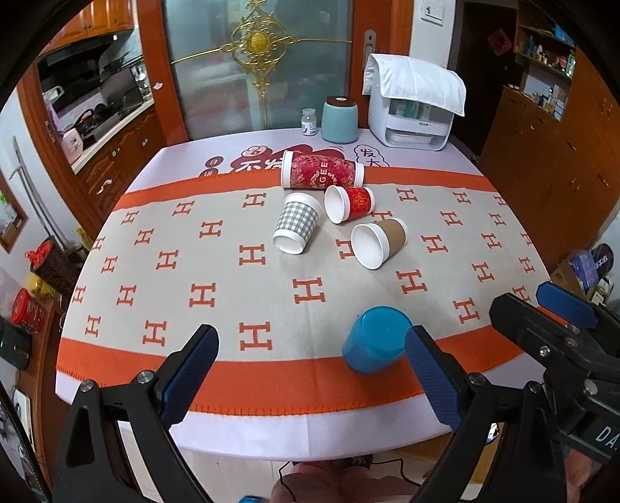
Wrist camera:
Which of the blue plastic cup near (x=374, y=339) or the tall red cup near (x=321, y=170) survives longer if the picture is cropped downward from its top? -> The blue plastic cup.
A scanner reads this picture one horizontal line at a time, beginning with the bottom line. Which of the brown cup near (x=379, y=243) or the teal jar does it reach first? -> The brown cup.
